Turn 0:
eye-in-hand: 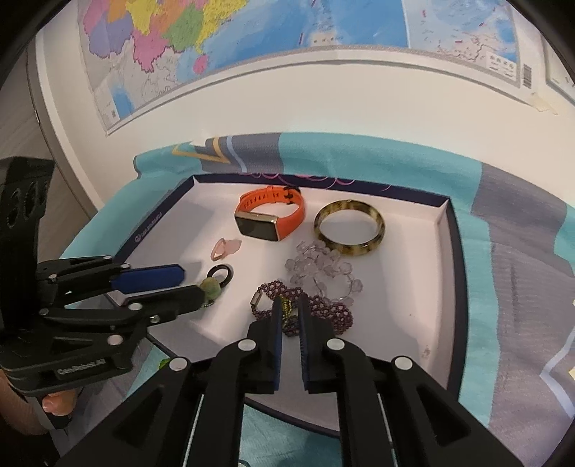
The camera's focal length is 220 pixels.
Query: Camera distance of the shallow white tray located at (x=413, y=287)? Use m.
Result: 0.140m.
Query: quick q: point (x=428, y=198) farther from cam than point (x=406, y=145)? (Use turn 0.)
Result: no
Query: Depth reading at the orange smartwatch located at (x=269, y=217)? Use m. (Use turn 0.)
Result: 0.178m.
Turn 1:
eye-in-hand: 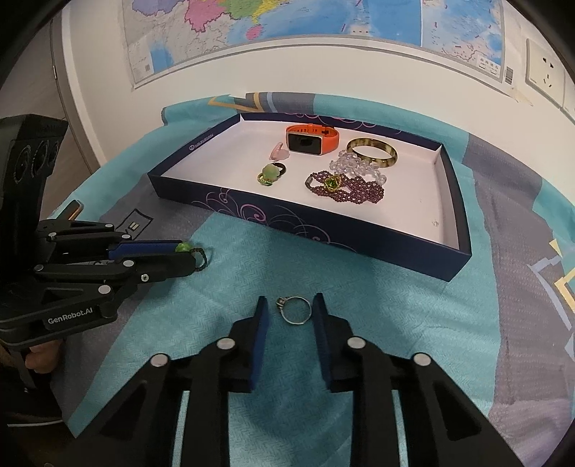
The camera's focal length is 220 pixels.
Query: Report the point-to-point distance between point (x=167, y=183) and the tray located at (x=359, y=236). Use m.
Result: Close to 0.182m.
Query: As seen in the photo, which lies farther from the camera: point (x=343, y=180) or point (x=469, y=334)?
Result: Point (x=343, y=180), I'd say.
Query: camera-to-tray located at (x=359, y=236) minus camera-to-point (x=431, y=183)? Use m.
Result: -0.062m, approximately.
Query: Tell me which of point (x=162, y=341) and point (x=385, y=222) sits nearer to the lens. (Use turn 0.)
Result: I'd say point (x=162, y=341).
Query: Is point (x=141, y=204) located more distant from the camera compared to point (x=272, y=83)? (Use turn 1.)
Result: no
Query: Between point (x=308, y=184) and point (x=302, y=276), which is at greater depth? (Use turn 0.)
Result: Point (x=308, y=184) sits farther back.
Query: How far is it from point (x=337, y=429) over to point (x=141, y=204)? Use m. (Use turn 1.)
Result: It's about 0.278m.
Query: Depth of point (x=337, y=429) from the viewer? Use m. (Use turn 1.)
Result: That's 0.081m.
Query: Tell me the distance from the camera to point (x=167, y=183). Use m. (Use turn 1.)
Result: Around 0.187m.
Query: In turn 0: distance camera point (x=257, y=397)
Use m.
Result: I'd estimate 0.111m.
